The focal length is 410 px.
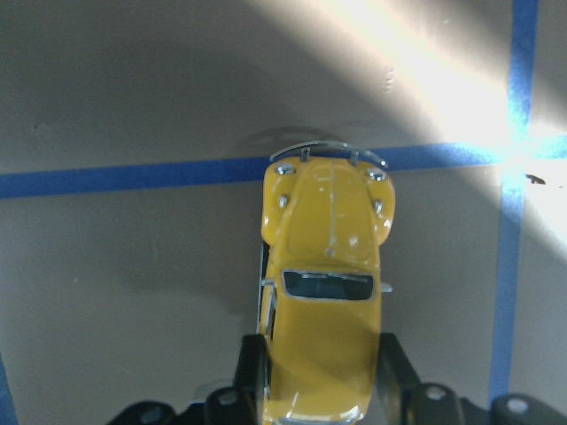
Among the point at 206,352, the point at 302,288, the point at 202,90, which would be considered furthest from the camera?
the point at 206,352

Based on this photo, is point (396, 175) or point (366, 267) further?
point (396, 175)

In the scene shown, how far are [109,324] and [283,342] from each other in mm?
96

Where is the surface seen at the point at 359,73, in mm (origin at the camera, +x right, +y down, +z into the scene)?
(29, -57, 168)

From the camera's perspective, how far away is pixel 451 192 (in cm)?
18.2

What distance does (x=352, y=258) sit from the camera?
0.14 m

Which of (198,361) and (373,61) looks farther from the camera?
(198,361)

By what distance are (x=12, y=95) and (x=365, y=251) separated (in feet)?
0.49

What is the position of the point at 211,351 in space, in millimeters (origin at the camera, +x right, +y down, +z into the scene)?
(-36, 66, 194)

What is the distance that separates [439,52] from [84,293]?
0.605ft

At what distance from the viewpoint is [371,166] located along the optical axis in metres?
0.15

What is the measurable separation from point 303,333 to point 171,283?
0.251ft

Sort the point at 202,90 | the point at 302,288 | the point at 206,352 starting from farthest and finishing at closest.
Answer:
the point at 206,352 > the point at 202,90 > the point at 302,288

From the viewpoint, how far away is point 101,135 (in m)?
0.17

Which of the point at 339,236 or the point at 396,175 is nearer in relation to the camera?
the point at 339,236

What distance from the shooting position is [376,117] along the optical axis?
0.566ft

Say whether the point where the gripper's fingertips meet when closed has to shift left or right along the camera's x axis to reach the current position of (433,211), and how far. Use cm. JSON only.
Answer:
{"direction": "right", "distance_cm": 5.4}

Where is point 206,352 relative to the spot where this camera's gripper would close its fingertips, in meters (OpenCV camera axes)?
(-0.050, 0.008, 0.033)

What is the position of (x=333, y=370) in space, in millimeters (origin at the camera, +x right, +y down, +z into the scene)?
(15, 52, 134)

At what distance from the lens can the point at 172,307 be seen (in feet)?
0.61

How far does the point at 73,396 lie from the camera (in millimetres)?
194

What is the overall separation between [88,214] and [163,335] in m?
0.06

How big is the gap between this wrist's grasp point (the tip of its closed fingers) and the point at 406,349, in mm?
61

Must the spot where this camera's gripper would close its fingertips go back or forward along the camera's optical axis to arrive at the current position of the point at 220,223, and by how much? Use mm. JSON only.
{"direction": "forward", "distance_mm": 19}

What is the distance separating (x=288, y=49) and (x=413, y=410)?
0.441ft

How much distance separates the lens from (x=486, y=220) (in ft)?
0.61

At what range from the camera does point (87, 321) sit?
186 millimetres
